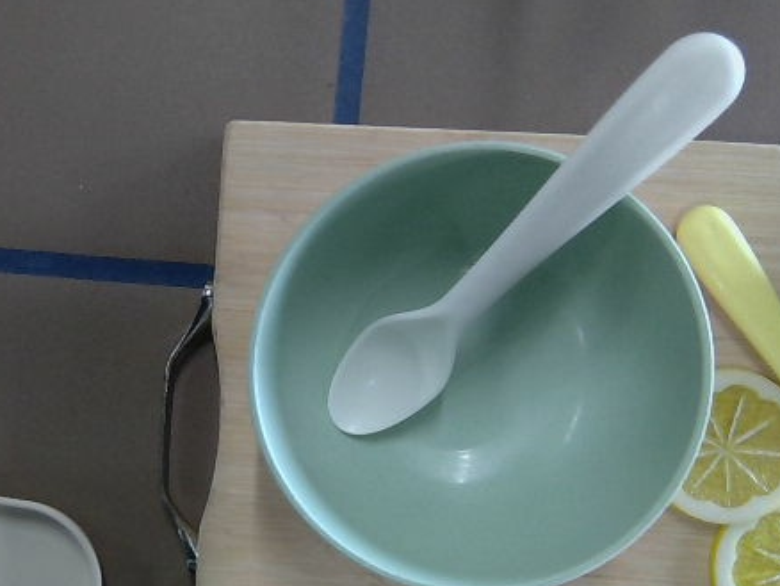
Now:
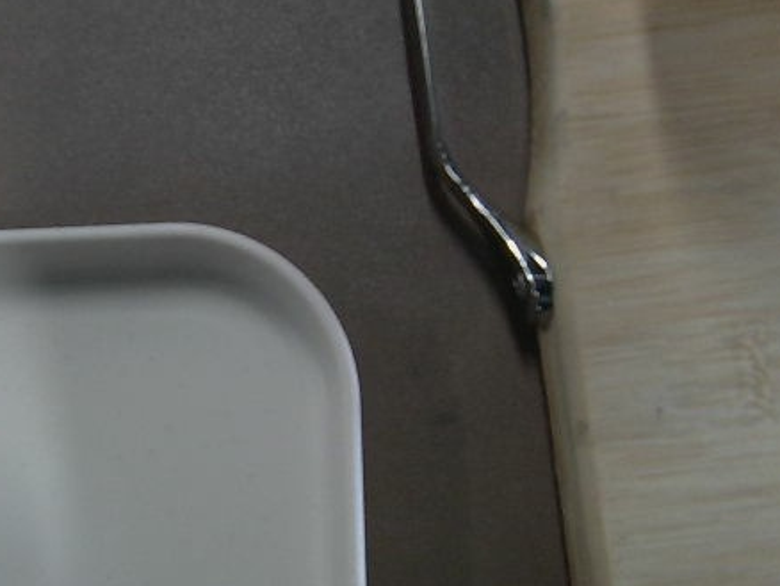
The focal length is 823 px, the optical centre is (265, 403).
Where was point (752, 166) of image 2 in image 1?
[293, 532]
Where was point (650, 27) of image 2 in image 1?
[260, 459]
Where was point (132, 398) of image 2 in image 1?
[4, 567]
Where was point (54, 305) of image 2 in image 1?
out of view
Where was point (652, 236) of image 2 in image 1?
[242, 554]
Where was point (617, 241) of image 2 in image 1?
[226, 553]
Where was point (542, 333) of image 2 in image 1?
[194, 581]
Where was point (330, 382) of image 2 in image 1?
[98, 578]
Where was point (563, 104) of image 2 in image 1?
[215, 484]
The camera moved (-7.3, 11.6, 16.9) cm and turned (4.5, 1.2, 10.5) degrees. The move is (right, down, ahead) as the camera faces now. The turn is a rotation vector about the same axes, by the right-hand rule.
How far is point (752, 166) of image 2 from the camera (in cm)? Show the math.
Match in image 1: (293, 532)
Lens distortion: small
Without the rotation = (293, 532) rotated by (-4.5, -1.2, -10.5) degrees = (305, 593)
Disparity in x = 305 - 752 = -447 px
Pixels from centre = 305 - 265 = 40 px
Depth = (focal length * move right - pixels from centre * move ahead) / disparity = (823 * (-7.3) - 40 * 16.9) / (-447) = (-6007.9 - 676) / (-447) = -6683.9 / (-447) = 15.0 cm
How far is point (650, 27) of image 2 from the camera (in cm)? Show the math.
Match in image 1: (260, 459)
Lens distortion: small
Without the rotation = (260, 459) rotated by (-4.5, -1.2, -10.5) degrees = (259, 526)
Disparity in y = 526 - 27 = 499 px
Pixels from centre = 526 - 403 = 123 px
Depth = (focal length * move down - pixels from centre * move ahead) / disparity = (823 * 11.6 - 123 * 16.9) / 499 = (9546.8 - 2078.7) / 499 = 7468.1 / 499 = 15.0 cm
